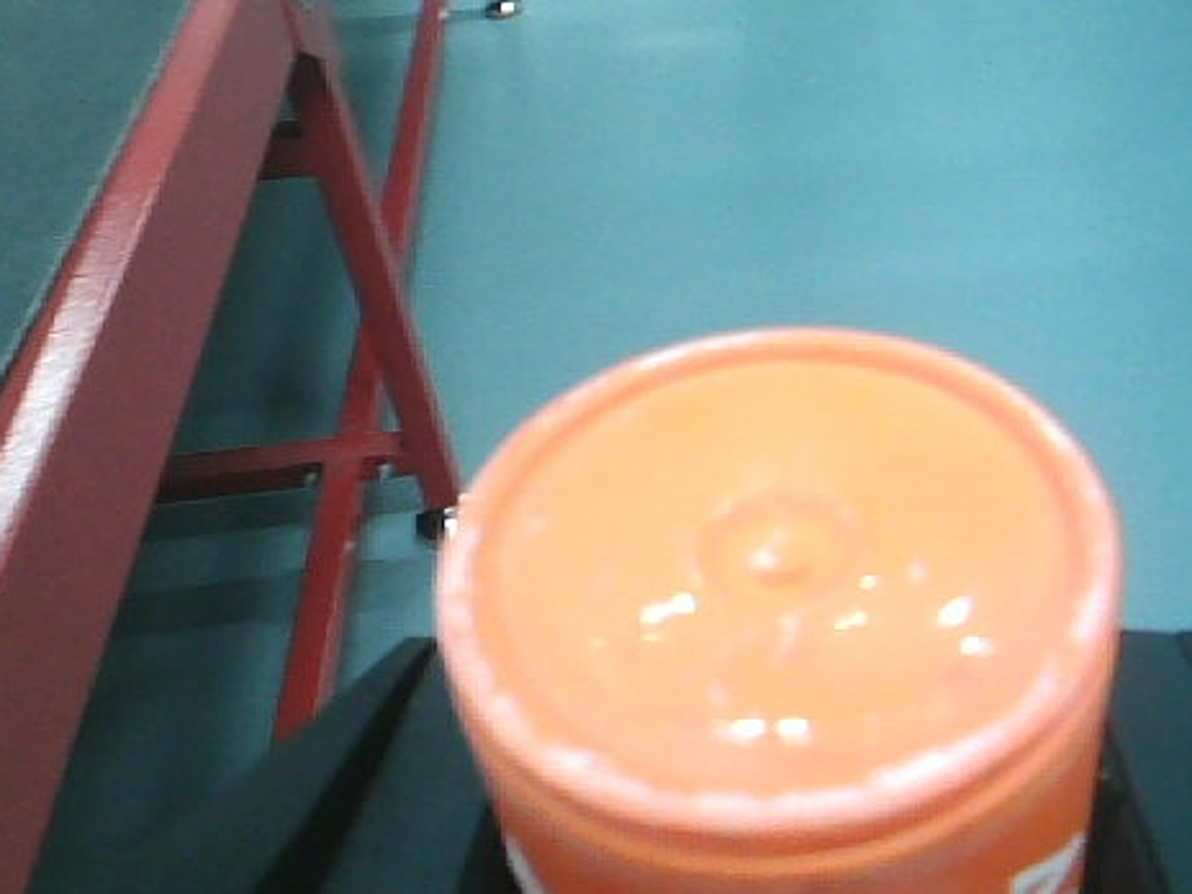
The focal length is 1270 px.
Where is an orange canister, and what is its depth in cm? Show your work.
Pixel: (777, 592)
Opposite edges: (450, 678), (1108, 678)
Apparent size = 1108 − 450 = 658 px
True size ≈ 4.6 cm
Depth = focal length × true size ÷ apparent size = 1270 × 4.6 ÷ 658 = 8.9 cm
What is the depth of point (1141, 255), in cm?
186.7
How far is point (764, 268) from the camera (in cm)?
186.6
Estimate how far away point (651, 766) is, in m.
0.083
